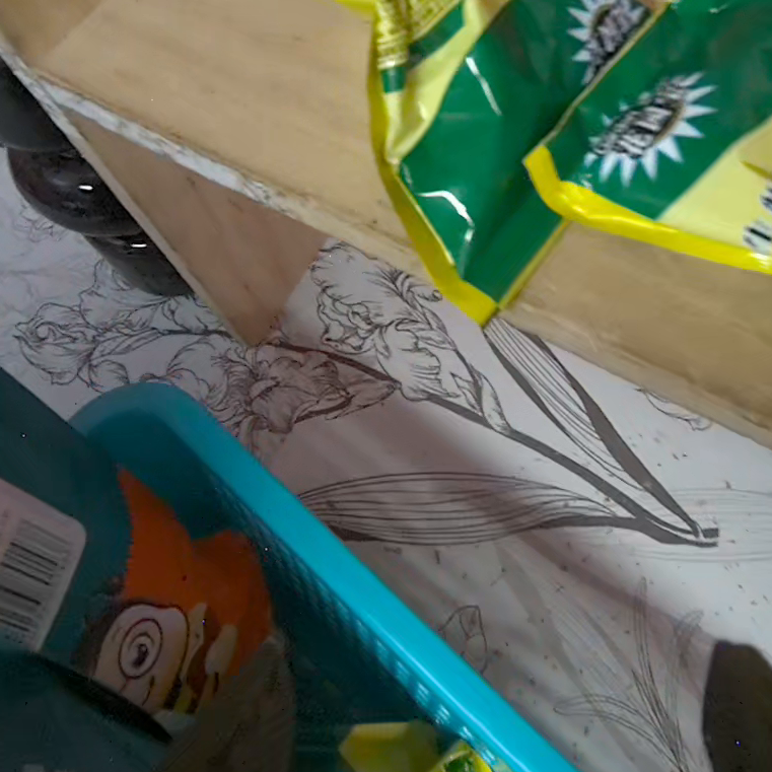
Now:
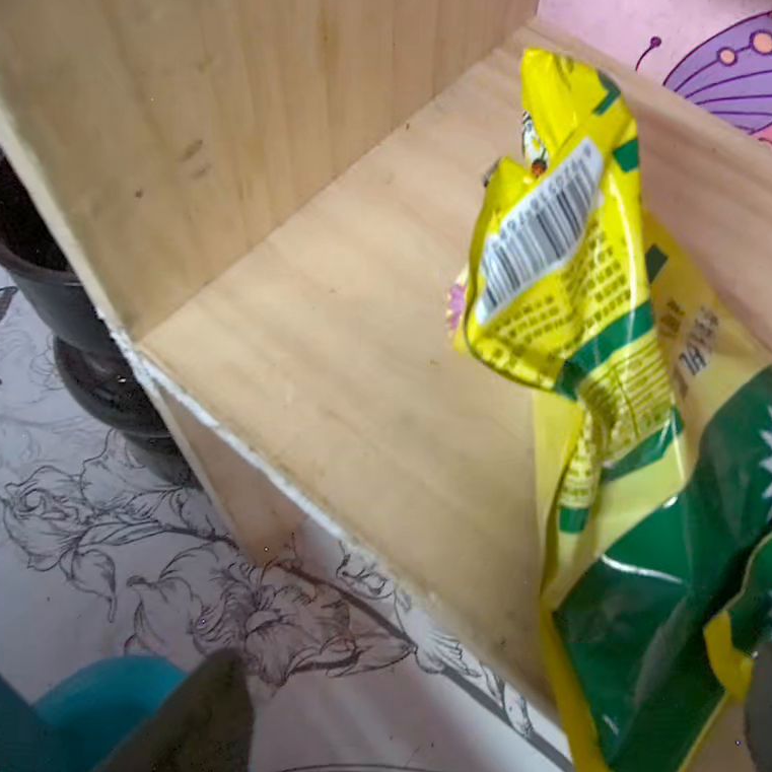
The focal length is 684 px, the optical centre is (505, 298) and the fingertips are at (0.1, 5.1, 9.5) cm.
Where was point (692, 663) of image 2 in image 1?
[523, 193]
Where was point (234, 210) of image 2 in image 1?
out of view
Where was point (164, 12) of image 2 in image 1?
out of view
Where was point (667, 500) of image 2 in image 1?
[467, 49]
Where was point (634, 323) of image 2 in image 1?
out of view
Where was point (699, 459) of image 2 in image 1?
[496, 17]
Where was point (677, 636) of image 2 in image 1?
[503, 168]
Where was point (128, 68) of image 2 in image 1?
out of view
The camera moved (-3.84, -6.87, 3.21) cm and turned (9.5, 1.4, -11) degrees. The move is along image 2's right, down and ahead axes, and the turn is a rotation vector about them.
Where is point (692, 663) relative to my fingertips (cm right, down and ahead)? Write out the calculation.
Same point in image 1: (523, 193)
Lens distortion: small, but non-square pixels can throw off triangulation
Estimated depth ≈ 15.0 cm
Right of the camera ≈ 4.1 cm
Down from the camera ≈ 7.5 cm
Offset = (right, down, depth) - fingertips = (4.1, 7.5, 15.0) - (0.1, 5.1, 9.5) = (4.0, 2.4, 5.5) cm
Would closing now pinch that exact spot? no
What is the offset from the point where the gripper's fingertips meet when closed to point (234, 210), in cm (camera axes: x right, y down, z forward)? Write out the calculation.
Same point in image 1: out of view, so can't triangulate
Estimated depth ≈ 18.8 cm
Right of the camera = (x - centre x) * depth / focal length = (234 - 505) * 18.8 / 684 = -7.4 cm
Down from the camera = (y - centre y) * depth / focal length = (210 - 298) * 18.8 / 684 = -2.4 cm
Offset = (right, down, depth) - fingertips = (-7.4, -2.4, 18.8) - (0.1, 5.1, 9.5) = (-7.5, -7.5, 9.3) cm
Would closing now pinch that exact spot? no
